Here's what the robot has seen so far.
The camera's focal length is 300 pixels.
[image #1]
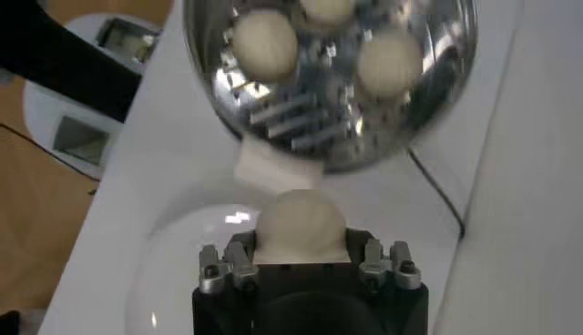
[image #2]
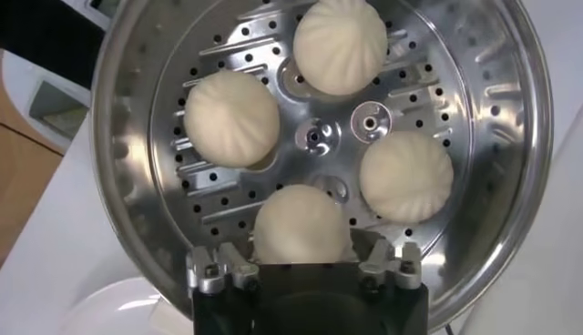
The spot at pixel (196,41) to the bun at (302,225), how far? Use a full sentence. In the real scene, the spot at pixel (196,41) and the bun at (302,225) are separated by 7.0 inches, point to point.
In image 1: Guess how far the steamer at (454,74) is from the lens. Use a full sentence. From where the picture was taken, the steamer at (454,74) is about 12.2 inches away.
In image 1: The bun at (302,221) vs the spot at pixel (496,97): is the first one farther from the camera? Nope
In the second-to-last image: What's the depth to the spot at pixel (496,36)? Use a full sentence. The z-distance from the camera to the spot at pixel (496,36) is 21.6 inches.
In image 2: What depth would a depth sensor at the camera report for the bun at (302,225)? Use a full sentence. The bun at (302,225) sits 9.2 inches from the camera.
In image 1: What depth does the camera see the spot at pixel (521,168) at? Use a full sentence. Seen from the camera, the spot at pixel (521,168) lies at a depth of 17.0 inches.
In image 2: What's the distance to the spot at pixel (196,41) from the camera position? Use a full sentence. Looking through the camera, the spot at pixel (196,41) is about 9.9 inches away.
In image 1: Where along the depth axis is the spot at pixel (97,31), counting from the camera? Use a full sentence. The spot at pixel (97,31) has a depth from the camera of 41.3 inches.
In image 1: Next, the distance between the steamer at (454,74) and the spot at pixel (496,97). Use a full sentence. The real-world distance between the steamer at (454,74) and the spot at pixel (496,97) is approximately 11.9 inches.
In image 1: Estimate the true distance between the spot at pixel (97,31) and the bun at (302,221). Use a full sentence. The bun at (302,221) lies at a distance from the spot at pixel (97,31) of about 47.3 inches.
